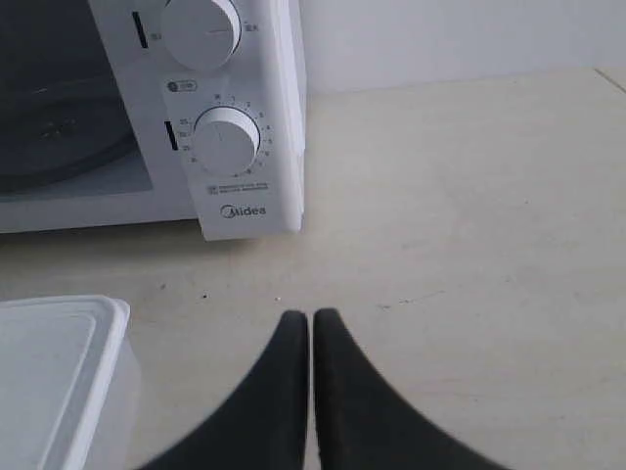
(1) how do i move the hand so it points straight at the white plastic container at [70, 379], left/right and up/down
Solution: Lining the jaws up with the white plastic container requires a translation of 0.122m to the left and 0.095m down.
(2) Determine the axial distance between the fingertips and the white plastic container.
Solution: To be level with the white plastic container, the gripper must still advance 0.106m.
